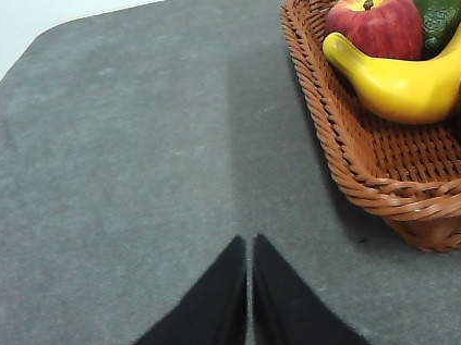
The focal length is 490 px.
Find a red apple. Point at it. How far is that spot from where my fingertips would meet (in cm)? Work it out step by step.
Where the fingertips would meet: pixel (253, 250), depth ≈ 12.3 cm
Red apple: pixel (378, 16), depth ≈ 33.2 cm
Ahead = object depth - fingertip depth = 33.2 - 12.3 = 20.9 cm
Right of the fingertips ≈ 8.5 cm
Down from the fingertips ≈ -10.6 cm
Straight-line distance = √(ahead² + right² + down²) = √(20.9² + 8.5² + (-10.6)²) = 24.9 cm
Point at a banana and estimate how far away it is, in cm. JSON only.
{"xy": [405, 91], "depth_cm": 29.5}
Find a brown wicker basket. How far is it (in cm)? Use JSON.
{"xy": [432, 189], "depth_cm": 20.6}
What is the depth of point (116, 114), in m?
0.449
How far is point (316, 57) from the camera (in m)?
0.342
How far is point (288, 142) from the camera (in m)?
0.362
